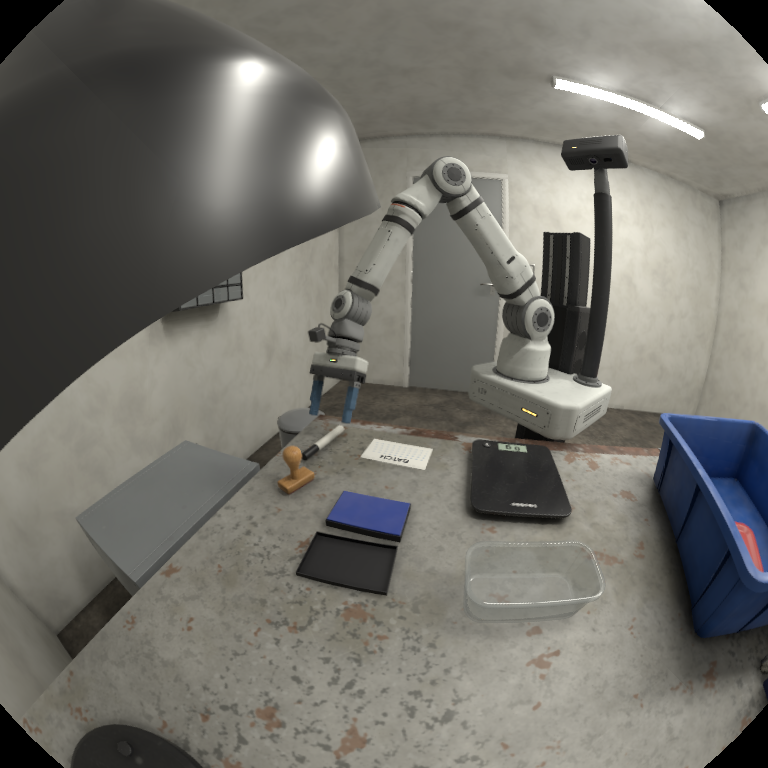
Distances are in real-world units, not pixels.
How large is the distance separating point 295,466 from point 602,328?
0.788 m

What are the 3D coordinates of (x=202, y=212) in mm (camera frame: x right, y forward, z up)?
(-12, 15, 12)

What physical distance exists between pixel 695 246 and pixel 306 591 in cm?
380.3

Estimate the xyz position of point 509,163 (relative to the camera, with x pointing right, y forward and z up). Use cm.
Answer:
(109.3, 197.1, 192.1)

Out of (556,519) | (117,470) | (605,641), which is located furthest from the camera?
(117,470)

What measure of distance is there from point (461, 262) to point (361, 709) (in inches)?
106.92

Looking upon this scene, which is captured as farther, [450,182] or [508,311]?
[508,311]

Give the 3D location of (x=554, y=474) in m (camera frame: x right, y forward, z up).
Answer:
(0.310, 0.470, -0.165)

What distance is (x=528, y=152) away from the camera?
1879 millimetres

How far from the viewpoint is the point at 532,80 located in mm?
1005

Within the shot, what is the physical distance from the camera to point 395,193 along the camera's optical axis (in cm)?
233.1

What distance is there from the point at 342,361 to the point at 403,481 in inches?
10.13

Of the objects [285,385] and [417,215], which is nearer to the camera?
[417,215]

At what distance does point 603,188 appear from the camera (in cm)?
51.3

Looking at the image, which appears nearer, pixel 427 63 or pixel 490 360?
pixel 427 63

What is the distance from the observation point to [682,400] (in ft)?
6.922

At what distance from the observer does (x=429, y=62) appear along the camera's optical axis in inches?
40.31

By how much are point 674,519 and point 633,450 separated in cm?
27.7

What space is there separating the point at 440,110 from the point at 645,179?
79.99 inches

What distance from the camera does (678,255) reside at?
5.613 feet

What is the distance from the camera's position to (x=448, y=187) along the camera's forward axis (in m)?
0.529

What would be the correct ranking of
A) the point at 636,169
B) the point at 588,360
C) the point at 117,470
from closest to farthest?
the point at 588,360 < the point at 117,470 < the point at 636,169

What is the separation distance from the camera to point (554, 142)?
1.748 m
